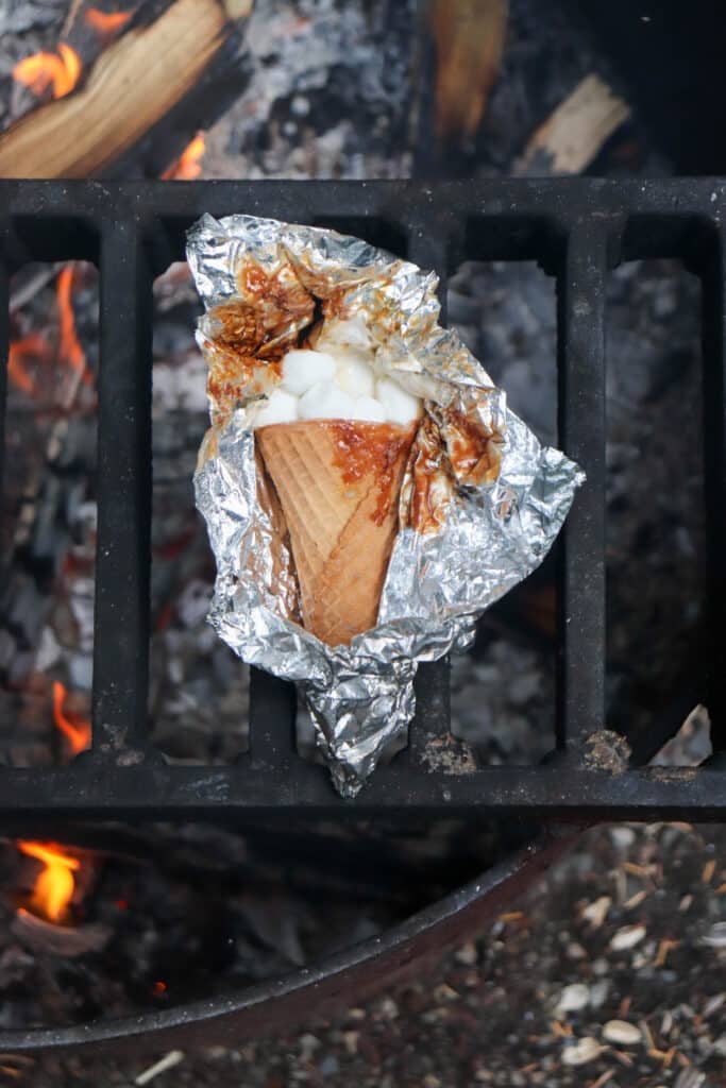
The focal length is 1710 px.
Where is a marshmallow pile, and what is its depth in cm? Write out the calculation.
Location: (336, 383)
Opposite edges: (280, 383), (419, 401)
Span in pixels = √((419 - 280)² + (401 - 383)²) = 140 px
Physical span ≈ 6.8 cm
Depth = focal length · physical span / span in pixels = 1710 · 6.8 / 140 = 83.1 cm
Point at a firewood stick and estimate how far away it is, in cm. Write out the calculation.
Location: (574, 131)
Opposite edges: (515, 173), (614, 94)
Span in pixels = √((614 - 515)² + (173 - 94)²) = 127 px
Physical span ≈ 8.1 cm
Depth = focal length · physical span / span in pixels = 1710 · 8.1 / 127 = 109.1 cm
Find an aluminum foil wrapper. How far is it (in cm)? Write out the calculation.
Location: (440, 503)
Opposite edges: (301, 224), (405, 733)
Span in pixels = √((405 - 301)² + (733 - 224)²) = 520 px
Physical span ≈ 25.3 cm
Depth = focal length · physical span / span in pixels = 1710 · 25.3 / 520 = 83.2 cm
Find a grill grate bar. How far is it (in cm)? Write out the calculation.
Location: (123, 491)
Opposite edges: (119, 748), (128, 221)
Span in pixels = √((128 - 119)² + (748 - 221)²) = 527 px
Physical span ≈ 26.9 cm
Depth = focal length · physical span / span in pixels = 1710 · 26.9 / 527 = 87.3 cm
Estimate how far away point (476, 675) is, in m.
1.06
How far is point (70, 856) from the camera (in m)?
1.05
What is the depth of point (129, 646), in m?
0.87
